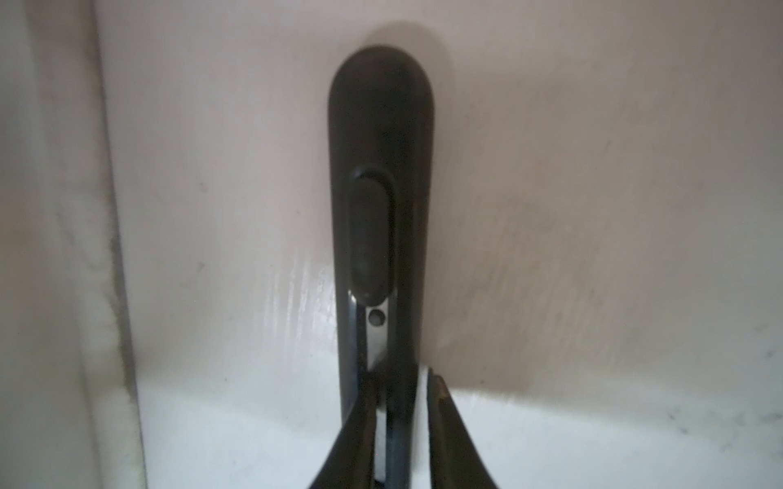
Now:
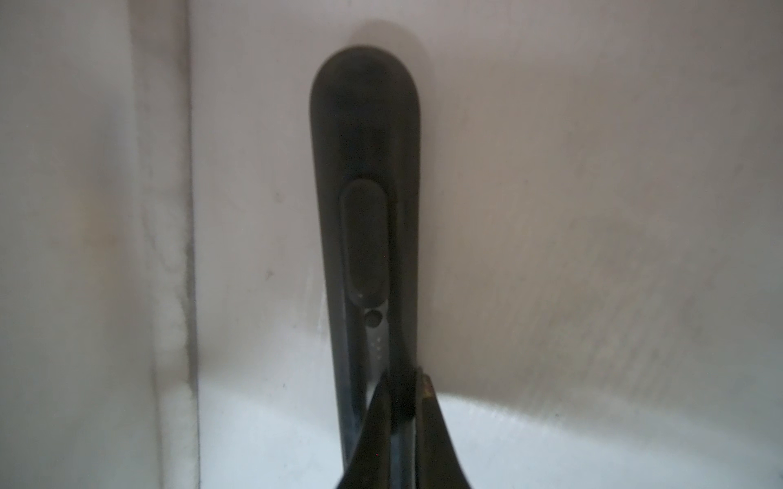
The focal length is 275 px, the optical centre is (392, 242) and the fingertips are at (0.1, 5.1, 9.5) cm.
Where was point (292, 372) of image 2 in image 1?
[234, 365]
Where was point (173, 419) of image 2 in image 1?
[111, 426]
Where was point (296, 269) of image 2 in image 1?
[228, 260]
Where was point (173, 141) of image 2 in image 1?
[87, 132]
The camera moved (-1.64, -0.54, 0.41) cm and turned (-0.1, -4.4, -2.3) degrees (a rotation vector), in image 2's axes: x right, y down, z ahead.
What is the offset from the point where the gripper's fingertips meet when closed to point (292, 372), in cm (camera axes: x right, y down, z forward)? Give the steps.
Match in image 1: (234, 365)
Lens distortion: small
With the camera's turn undone = (234, 365) rotated by (0.1, 4.4, 2.3) degrees = (257, 354)
Shift in x = 257 - 292 = -35 px
Pixels from centre = 257 - 392 = -135 px
Depth = (focal length · move right - pixels from centre · move ahead) / shift = (275 · (-1.64) - (-135) · 0.41) / (-35) = (-451 - (-55.35)) / (-35) = -395.65 / (-35) = 11.3 cm
Right of the camera ≈ -4.1 cm
Down from the camera ≈ 5.0 cm
Offset = (right, down, depth) - fingertips = (-4.1, 5.0, 11.3) - (0.1, 5.1, 9.5) = (-4.2, -0.1, 1.8) cm
Would the fingertips close on that exact spot? no
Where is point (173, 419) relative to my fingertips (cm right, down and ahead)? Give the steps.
Match in image 1: (111, 426)
Lens distortion: small
With the camera's turn undone = (111, 426) rotated by (0.1, 4.4, 2.3) degrees = (145, 402)
Shift in x = 145 - 173 = -28 px
Pixels from centre = 145 - 392 = -247 px
Depth = (focal length · move right - pixels from centre · move ahead) / shift = (275 · (-1.64) - (-247) · 0.41) / (-28) = (-451 - (-101.27)) / (-28) = -349.73 / (-28) = 12.5 cm
Right of the camera ≈ -10.0 cm
Down from the camera ≈ 7.6 cm
Offset = (right, down, depth) - fingertips = (-10.0, 7.6, 12.5) - (0.1, 5.1, 9.5) = (-10.1, 2.5, 3.0) cm
Would the fingertips close on that exact spot? no
